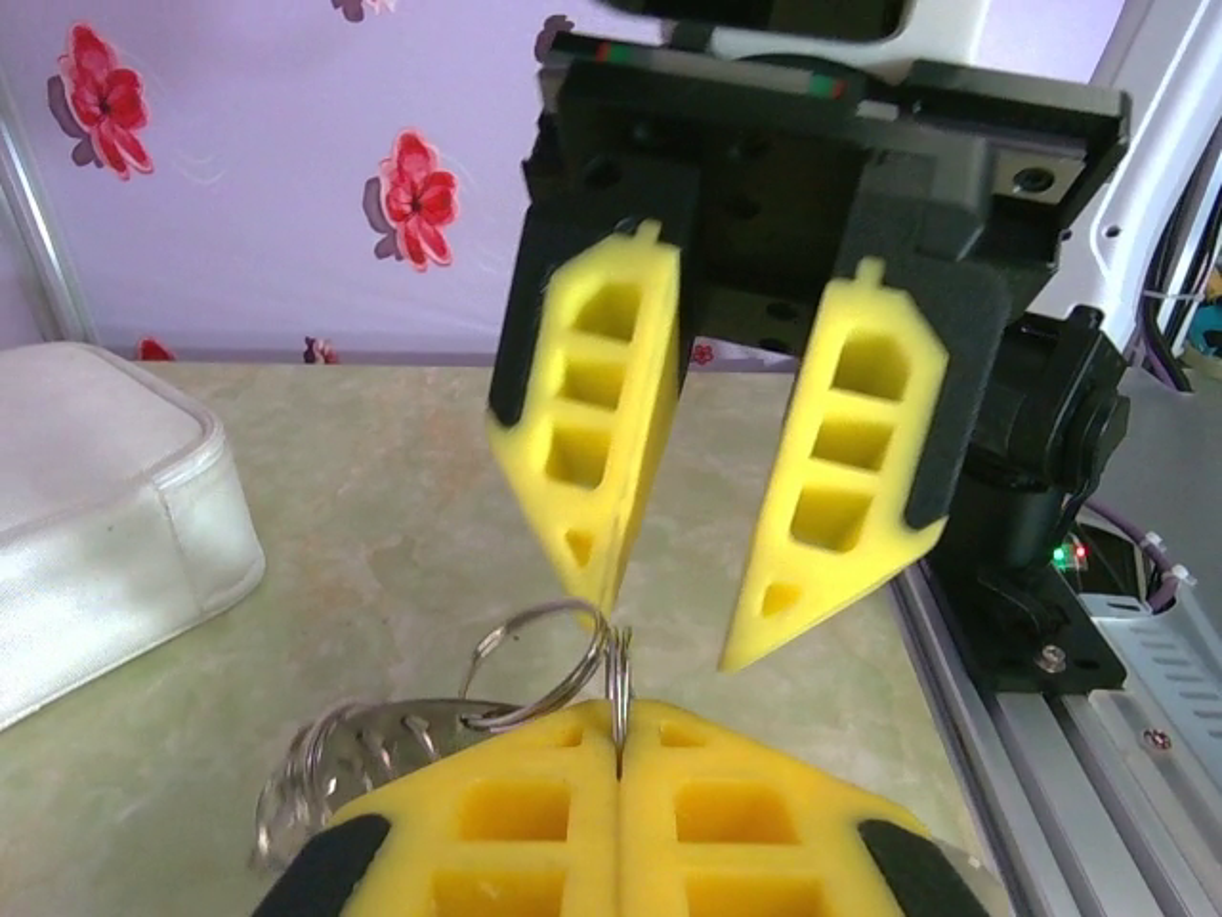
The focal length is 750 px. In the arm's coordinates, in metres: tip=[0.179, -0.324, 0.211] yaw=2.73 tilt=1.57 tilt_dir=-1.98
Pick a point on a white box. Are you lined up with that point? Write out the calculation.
White box: pixel (128, 543)
Going straight down, the gripper lands: below the picture
Offset right in the picture ≈ -0.234 m
Offset up in the picture ≈ 0.209 m
Picture right, in the arm's axes = (cos(yaw), sin(yaw)) = (cos(2.73), sin(2.73)) = (-0.916, 0.400)
Picture up, in the arm's axes = (-sin(yaw), cos(yaw)) = (-0.400, -0.916)
Move = offset right × picture right + offset up × picture up = -0.234 × (-0.916, 0.400) + 0.209 × (-0.400, -0.916) = (0.131, -0.285) m
New position = tip + move = (0.179, -0.324) + (0.131, -0.285) = (0.310, -0.609) m
Distance to move = √(0.131² + (-0.285)²) = 0.314 m
Lined up (within 0.02 m)? 0.314 ≥ 0.02, so no
